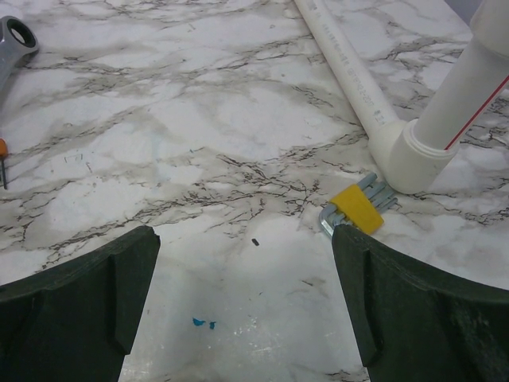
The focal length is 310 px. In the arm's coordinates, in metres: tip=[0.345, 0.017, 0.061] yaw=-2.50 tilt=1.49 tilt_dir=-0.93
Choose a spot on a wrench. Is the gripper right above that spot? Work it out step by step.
Wrench: pixel (15, 41)
Going straight down, the gripper lands at: (245, 272)
Gap right in the image ≈ -0.209 m
Gap up in the image ≈ 0.205 m
Image right, in the arm's axes = (cos(yaw), sin(yaw)) = (cos(-2.50), sin(-2.50)) = (-0.801, -0.598)
Image up, in the arm's axes = (-sin(yaw), cos(yaw)) = (0.598, -0.801)
Move = gap right · image right + gap up · image up = -0.209 · (-0.801, -0.598) + 0.205 · (0.598, -0.801) = (0.290, -0.039) m
Target = tip + move = (0.345, 0.017) + (0.290, -0.039) = (0.635, -0.022) m
Distance to move = √(0.290² + (-0.039)²) = 0.293 m
Lined up (within 0.02 m)? 0.293 ≥ 0.02, so no
